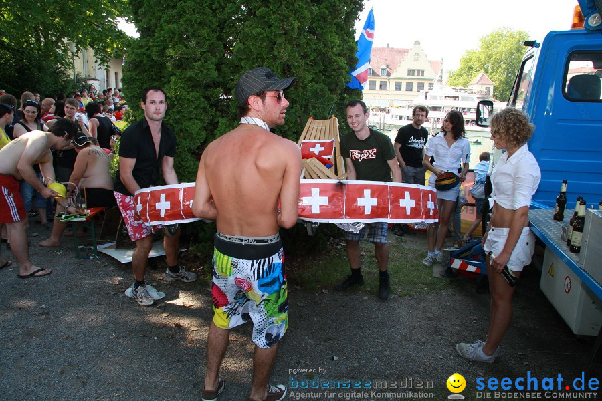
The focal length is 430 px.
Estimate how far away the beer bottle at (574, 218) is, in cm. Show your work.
Opposite edges: (581, 197), (566, 244)
Actual size ≈ 38.4 cm
Apparent size = √((581 - 566)² + (244 - 197)²) = 49 px
Distance from the camera = focal length × actual size / apparent size = 430 × 38.4 / 49 = 337.0 cm
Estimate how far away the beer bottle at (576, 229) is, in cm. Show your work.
Opposite edges: (581, 199), (573, 253)
Actual size ≈ 40.4 cm
Apparent size = √((581 - 573)² + (253 - 199)²) = 55 px
Distance from the camera = focal length × actual size / apparent size = 430 × 40.4 / 55 = 315.9 cm
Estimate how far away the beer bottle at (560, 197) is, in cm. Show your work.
Opposite edges: (565, 179), (557, 220)
Actual size ≈ 39.2 cm
Apparent size = √((565 - 557)² + (220 - 179)²) = 42 px
Distance from the camera = focal length × actual size / apparent size = 430 × 39.2 / 42 = 401.3 cm
